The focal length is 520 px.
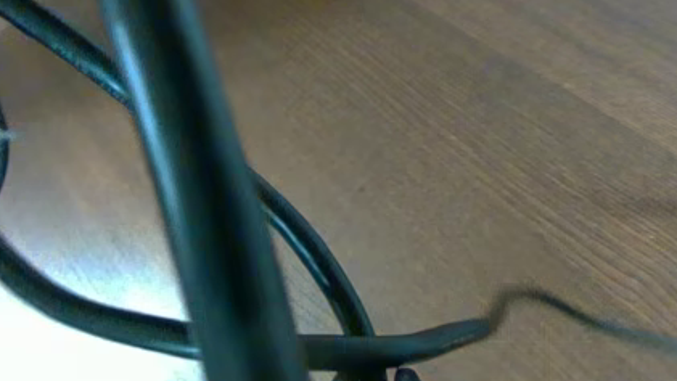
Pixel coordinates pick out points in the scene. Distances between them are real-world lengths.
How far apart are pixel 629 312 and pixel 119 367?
0.413 m

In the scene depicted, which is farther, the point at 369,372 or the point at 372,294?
the point at 372,294

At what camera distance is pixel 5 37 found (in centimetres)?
77.3

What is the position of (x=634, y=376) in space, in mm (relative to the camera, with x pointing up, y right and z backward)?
(-116, 185, -306)

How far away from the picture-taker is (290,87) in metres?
0.517

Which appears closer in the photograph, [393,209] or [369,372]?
[369,372]

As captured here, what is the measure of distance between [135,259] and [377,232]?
9.52 inches

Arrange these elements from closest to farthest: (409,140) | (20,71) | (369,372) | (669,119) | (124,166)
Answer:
(369,372) < (669,119) < (409,140) < (124,166) < (20,71)

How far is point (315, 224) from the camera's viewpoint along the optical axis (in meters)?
0.443

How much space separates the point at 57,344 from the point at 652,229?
51.9 centimetres

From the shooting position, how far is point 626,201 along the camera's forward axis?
349 mm

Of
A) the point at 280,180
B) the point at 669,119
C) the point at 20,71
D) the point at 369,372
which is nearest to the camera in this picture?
the point at 369,372

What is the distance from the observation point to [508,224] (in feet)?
1.235

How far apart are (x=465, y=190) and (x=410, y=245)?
0.198 feet

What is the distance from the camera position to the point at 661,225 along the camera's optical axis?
0.333 m

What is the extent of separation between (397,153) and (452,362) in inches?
6.91

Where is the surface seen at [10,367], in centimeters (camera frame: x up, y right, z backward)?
(-17.0, -31.3, -51.9)

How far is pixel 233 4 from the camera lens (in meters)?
0.604

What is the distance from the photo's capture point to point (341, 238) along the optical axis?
1.405 feet

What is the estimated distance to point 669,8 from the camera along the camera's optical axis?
1.282ft

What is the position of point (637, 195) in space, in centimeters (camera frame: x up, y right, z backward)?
(-0.3, 20.9, -34.8)

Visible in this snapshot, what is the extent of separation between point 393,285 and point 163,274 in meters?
0.222

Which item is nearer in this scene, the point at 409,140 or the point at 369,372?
the point at 369,372
